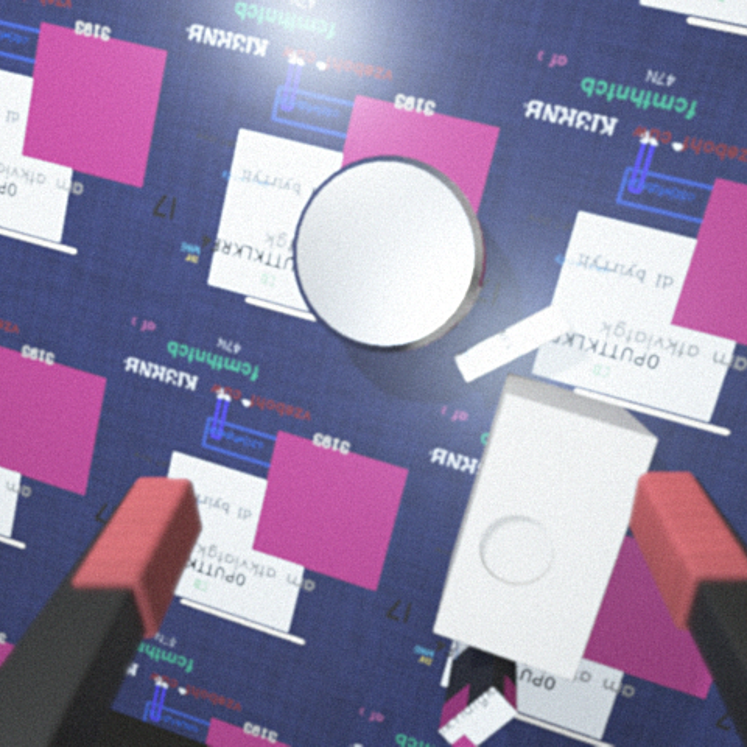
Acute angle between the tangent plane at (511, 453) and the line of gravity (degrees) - 90 degrees
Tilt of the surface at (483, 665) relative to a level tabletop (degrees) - 90 degrees
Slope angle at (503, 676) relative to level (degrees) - 90 degrees
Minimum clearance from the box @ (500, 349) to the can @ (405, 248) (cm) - 1.1 centimeters
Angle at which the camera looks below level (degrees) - 75 degrees
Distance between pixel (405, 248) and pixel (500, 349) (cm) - 6.2 centimeters
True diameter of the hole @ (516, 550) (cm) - 2.8 centimeters
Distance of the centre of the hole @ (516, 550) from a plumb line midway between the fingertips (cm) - 5.9 centimeters
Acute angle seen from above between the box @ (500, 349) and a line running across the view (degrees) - 28 degrees
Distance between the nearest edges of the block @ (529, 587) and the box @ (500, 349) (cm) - 0.6 centimeters
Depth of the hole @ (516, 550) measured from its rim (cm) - 0.3 centimeters
